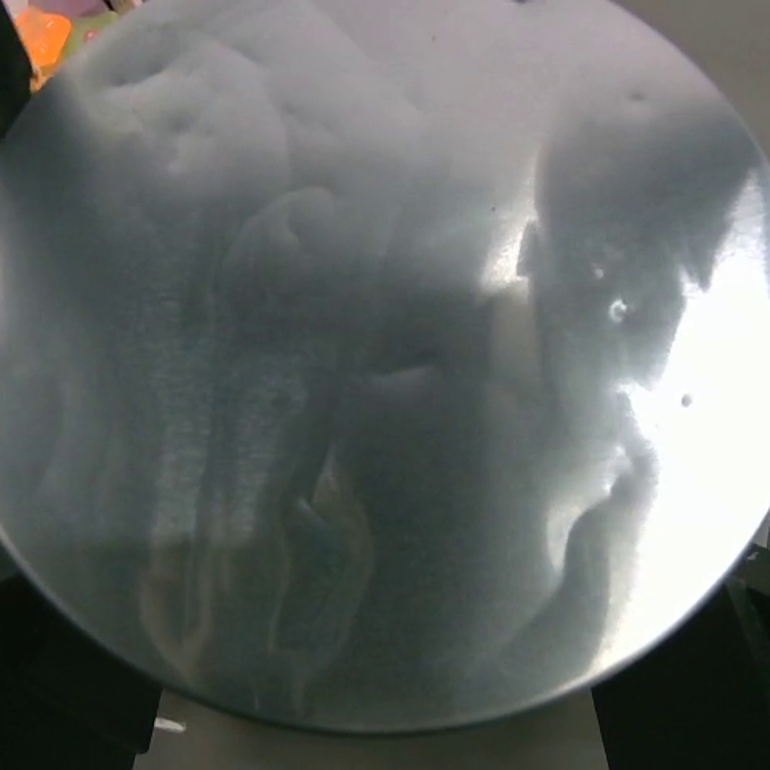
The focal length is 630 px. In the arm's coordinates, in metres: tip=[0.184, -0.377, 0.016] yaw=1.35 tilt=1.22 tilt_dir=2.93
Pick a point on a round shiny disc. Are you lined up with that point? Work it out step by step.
Round shiny disc: at (379, 345)
Spot straight below the gripper: (374, 466)
Offset right in the image ≈ 0.006 m
Offset up in the image ≈ -0.010 m (measured parallel to the ground, though from here the point appears above the landing spot)
Image right, in the arm's axes = (cos(yaw), sin(yaw)) = (cos(1.35), sin(1.35)) = (0.219, 0.976)
Image up, in the arm's axes = (-sin(yaw), cos(yaw)) = (-0.976, 0.219)
Move = offset right · image right + offset up · image up = 0.006 · (0.219, 0.976) + (-0.010) · (-0.976, 0.219) = (0.011, 0.004) m
Goal = tip + move = (0.184, -0.377) + (0.011, 0.004) = (0.195, -0.373) m
Length of the move = √(0.011² + 0.004²) = 0.012 m
Lined up (within 0.02 m)? 0.012 < 0.02, so yes
